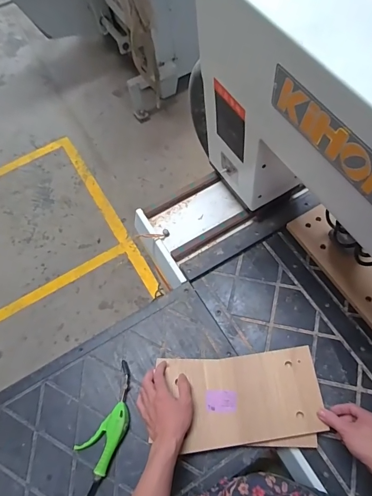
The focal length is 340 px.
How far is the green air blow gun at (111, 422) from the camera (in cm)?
69.3
